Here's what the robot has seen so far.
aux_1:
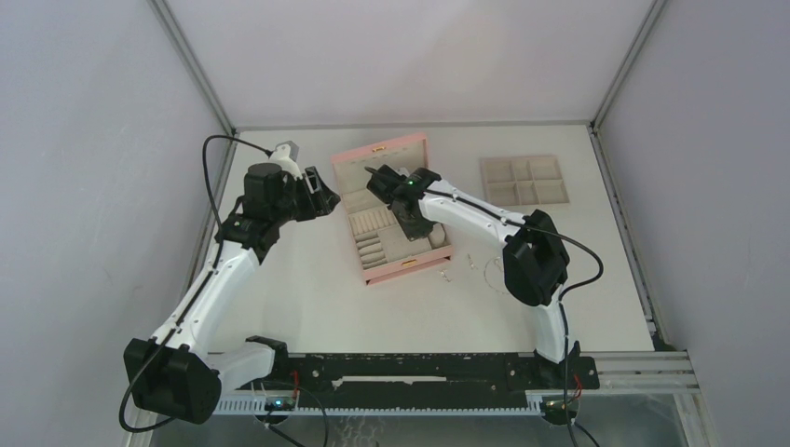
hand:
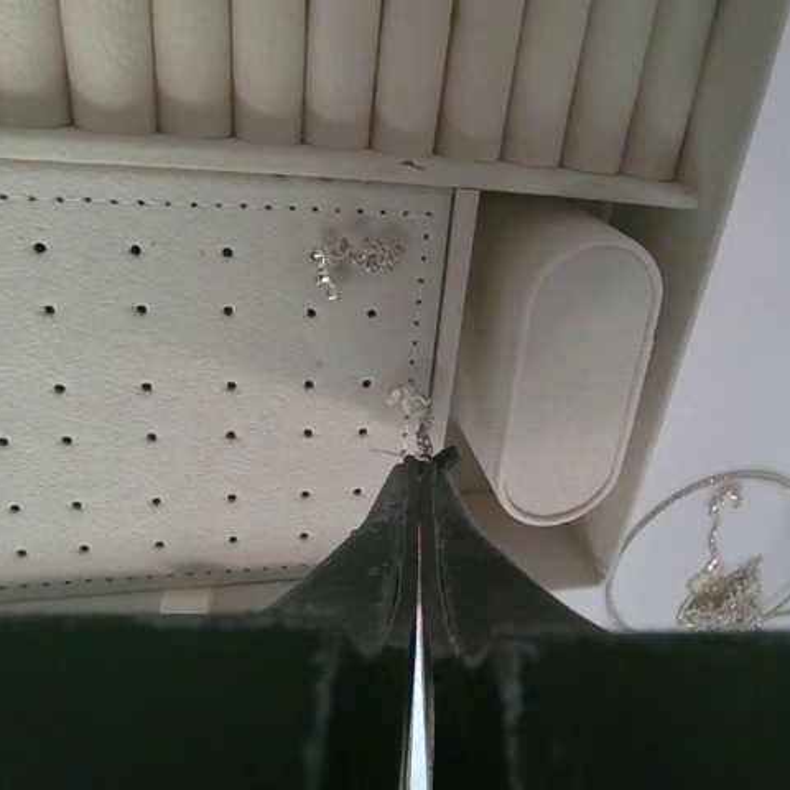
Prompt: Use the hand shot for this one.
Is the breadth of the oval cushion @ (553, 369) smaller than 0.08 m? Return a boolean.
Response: True

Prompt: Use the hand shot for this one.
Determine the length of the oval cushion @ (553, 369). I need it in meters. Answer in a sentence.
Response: From one end to the other, the oval cushion @ (553, 369) is roughly 0.07 m.

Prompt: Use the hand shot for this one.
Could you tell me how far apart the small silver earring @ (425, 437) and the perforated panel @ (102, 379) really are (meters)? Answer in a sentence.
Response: In the real scene, the small silver earring @ (425, 437) and the perforated panel @ (102, 379) are separated by 0.07 m, point to point.

